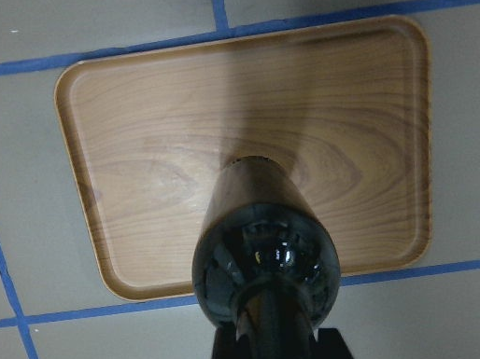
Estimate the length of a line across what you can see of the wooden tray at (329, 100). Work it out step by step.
Real size ≈ 31.2 cm
Opposite edges: (78, 185), (428, 138)
Apparent size = √((428 − 78)² + (185 − 138)²) = 353 px
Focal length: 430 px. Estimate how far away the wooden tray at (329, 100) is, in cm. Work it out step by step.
Depth = focal length × real size / apparent size = 430 × 31.2 / 353 = 38.0 cm
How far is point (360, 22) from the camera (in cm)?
34.7
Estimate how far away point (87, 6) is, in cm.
34.3
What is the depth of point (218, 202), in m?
0.259
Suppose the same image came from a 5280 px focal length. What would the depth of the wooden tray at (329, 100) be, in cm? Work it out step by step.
Depth = focal length × real size / apparent size = 5280 × 31.2 / 353 = 466.7 cm
